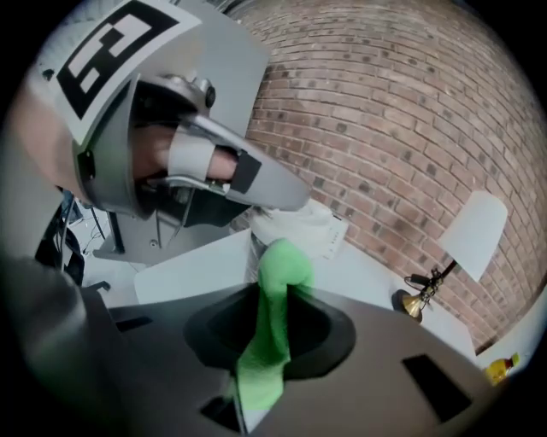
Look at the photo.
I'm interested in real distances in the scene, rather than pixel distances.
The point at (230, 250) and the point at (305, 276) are 25.0 centimeters apart.
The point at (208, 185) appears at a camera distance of 8.1 centimeters.
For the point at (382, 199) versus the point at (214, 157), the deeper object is the point at (382, 199).
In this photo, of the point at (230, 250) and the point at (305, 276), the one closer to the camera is the point at (305, 276).
